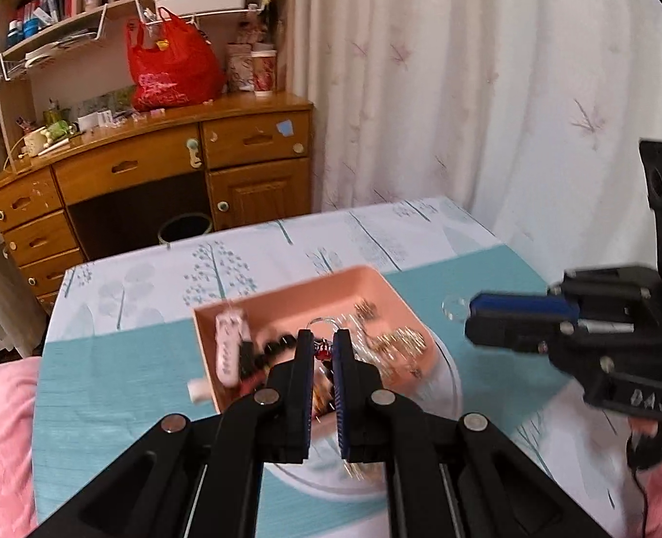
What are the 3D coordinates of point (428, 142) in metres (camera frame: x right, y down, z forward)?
(0.208, -0.265, 0.569)

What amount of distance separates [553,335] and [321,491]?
18.5 centimetres

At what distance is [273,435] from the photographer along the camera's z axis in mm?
71

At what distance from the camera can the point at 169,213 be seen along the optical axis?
3.851 feet

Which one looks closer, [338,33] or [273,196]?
[338,33]

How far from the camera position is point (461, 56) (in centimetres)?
39.1

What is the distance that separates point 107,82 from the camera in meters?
0.81

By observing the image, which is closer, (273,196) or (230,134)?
(230,134)

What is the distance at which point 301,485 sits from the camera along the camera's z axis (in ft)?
0.58

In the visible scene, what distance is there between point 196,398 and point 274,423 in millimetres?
162

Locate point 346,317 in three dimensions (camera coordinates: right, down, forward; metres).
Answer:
(0.016, 0.049, 0.300)

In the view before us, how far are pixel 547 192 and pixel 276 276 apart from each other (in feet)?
1.28

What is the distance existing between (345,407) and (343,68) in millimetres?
803

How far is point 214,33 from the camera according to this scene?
87.9cm

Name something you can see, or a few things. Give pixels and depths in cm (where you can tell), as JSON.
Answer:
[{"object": "clear glass plate", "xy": [445, 381]}, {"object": "red bag", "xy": [169, 65], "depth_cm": 64.7}, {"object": "white-pink hair clip", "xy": [229, 348], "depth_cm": 20.8}, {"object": "white curtain", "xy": [488, 80], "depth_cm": 39.6}, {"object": "pink tray", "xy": [348, 285], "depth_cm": 30.6}]

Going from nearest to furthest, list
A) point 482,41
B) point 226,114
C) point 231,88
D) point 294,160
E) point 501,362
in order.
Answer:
point 501,362, point 482,41, point 226,114, point 294,160, point 231,88

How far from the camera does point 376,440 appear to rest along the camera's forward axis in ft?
0.23

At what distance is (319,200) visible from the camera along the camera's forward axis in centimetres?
99.7
